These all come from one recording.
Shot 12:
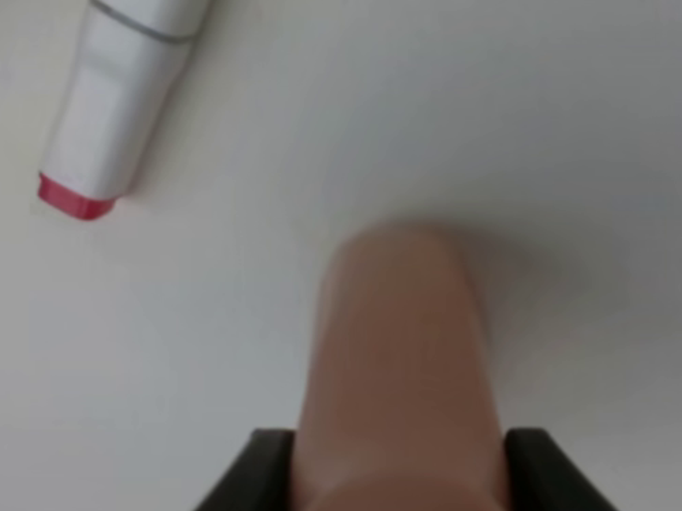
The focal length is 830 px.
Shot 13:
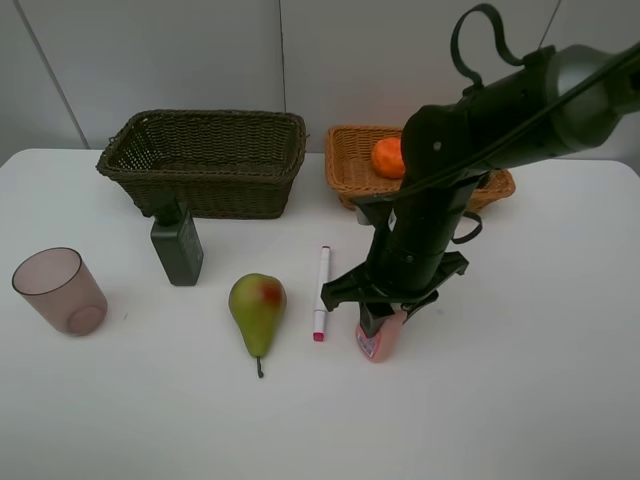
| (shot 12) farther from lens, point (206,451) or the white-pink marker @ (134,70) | Point (206,451). |
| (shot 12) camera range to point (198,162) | 15.6 centimetres. |
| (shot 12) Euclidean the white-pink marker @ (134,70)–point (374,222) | 4.9 centimetres. |
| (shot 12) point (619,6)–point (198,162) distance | 7.9 centimetres. |
